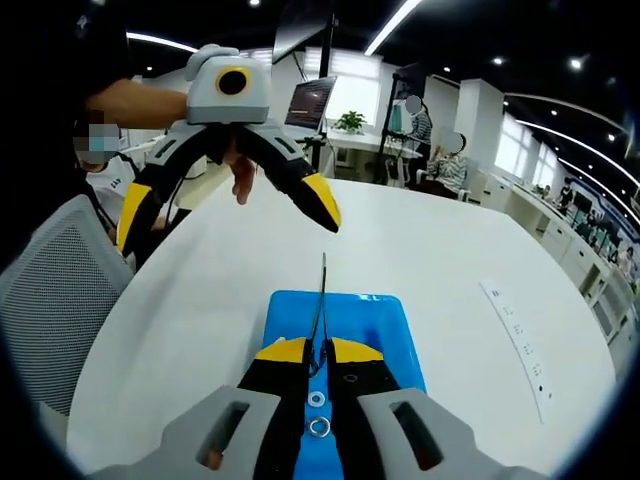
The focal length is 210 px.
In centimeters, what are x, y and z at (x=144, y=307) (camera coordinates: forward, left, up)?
(19.1, 22.6, -8.0)

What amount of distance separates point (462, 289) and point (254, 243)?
1.153 feet

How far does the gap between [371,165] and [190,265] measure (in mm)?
2568

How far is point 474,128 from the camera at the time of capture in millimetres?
2569

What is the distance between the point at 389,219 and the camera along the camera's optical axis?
46.1 cm

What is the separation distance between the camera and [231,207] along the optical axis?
1.411 feet

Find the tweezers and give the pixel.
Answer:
(323, 289)

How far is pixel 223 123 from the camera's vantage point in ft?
0.500

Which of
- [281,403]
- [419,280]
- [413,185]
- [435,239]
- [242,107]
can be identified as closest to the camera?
[281,403]

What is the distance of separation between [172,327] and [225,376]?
8.9 centimetres

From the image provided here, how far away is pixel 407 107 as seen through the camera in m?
1.398

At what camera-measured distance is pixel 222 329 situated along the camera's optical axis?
0.198 metres

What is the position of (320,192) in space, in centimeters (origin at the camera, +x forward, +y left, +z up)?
(15.8, 0.1, 4.0)

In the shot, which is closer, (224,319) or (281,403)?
(281,403)

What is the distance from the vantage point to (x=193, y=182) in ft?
8.654

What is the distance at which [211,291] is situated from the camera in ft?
0.781

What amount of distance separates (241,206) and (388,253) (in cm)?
32.0

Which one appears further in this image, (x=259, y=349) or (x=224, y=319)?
(x=224, y=319)
